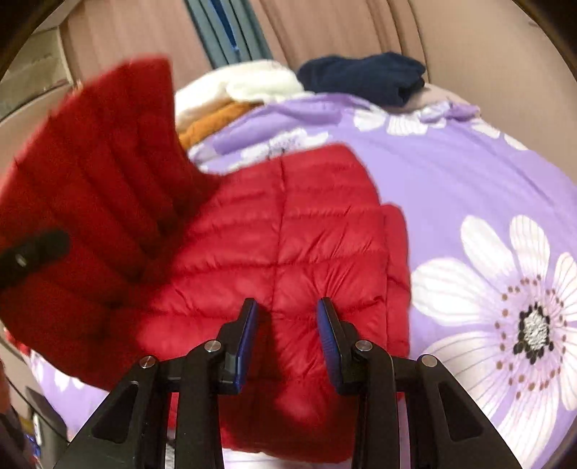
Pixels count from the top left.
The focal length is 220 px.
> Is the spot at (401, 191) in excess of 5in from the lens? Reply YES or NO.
YES
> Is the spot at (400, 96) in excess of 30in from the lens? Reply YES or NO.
NO
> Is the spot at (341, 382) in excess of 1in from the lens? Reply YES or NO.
YES
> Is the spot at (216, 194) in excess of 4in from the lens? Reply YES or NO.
YES
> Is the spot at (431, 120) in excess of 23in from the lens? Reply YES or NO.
NO
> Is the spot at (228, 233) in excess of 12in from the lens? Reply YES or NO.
NO
